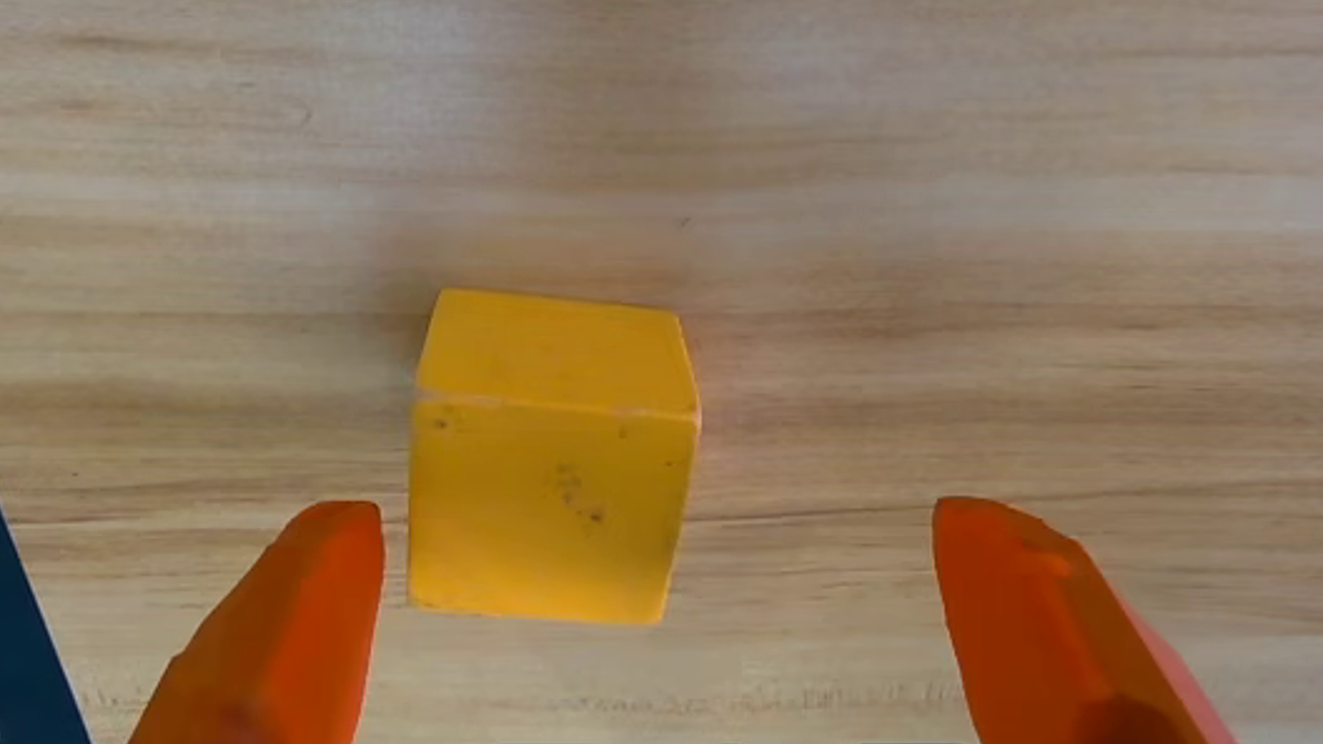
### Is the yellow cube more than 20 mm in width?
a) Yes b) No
a

